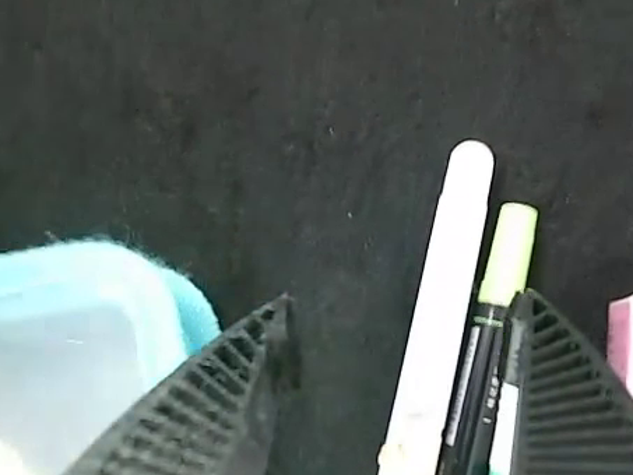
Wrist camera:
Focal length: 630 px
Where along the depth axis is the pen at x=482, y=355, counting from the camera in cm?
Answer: It's about 14.5 centimeters away.
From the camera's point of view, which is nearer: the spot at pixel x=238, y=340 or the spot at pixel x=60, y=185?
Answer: The spot at pixel x=238, y=340 is in front.
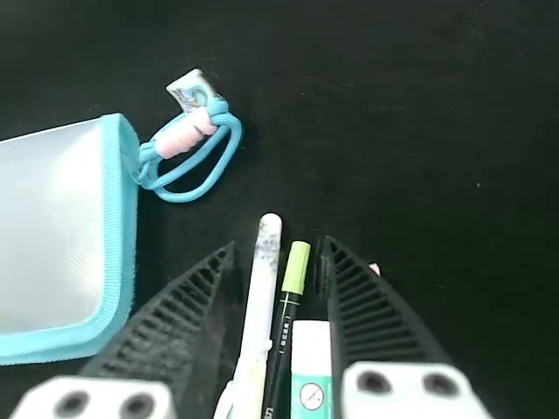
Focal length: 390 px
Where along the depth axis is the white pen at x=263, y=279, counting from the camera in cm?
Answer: It's about 19.1 centimeters away.
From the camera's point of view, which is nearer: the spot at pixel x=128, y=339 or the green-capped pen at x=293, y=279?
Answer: The spot at pixel x=128, y=339 is in front.
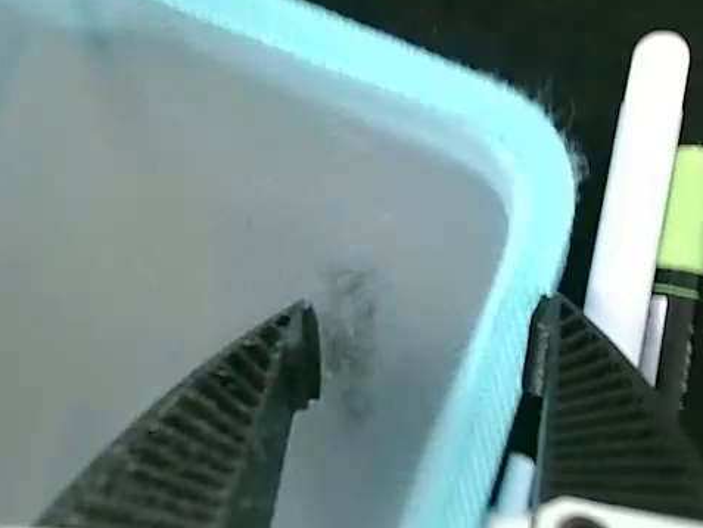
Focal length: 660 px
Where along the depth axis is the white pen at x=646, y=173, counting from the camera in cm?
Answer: It's about 14.9 centimeters away.
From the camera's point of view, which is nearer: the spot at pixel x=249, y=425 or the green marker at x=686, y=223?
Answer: The spot at pixel x=249, y=425 is in front.
